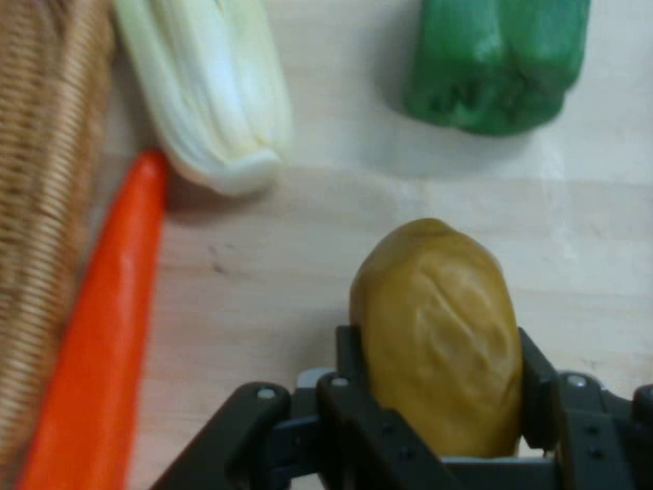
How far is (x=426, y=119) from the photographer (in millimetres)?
274

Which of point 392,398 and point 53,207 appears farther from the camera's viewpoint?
point 53,207

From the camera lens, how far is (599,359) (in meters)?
0.26

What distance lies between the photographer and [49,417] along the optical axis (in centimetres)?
23.0

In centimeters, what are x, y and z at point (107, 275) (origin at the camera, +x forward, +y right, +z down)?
(24.5, -8.4, 1.2)

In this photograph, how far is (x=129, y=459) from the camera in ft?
0.80

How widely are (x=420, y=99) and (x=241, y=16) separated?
8.2 centimetres

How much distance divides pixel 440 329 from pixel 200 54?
0.503ft

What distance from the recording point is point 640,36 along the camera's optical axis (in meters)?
0.28

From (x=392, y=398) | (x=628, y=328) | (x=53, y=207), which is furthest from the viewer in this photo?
(x=628, y=328)

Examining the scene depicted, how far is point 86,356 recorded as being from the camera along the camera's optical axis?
0.24 metres

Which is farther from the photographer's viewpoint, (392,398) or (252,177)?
(252,177)

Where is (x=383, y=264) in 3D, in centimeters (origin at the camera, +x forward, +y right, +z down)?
(17.0, 1.5, 0.5)

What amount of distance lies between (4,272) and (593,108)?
25.8cm

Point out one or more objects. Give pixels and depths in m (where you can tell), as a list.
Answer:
- wicker basket (31, 151)
- green bell pepper (497, 57): 0.230 m
- orange carrot (93, 349): 0.237 m
- potato (438, 330): 0.153 m
- board (304, 265): 0.269 m

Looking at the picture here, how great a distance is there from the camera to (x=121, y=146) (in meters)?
0.28

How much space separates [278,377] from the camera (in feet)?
0.86

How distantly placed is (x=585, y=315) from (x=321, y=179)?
4.88 inches
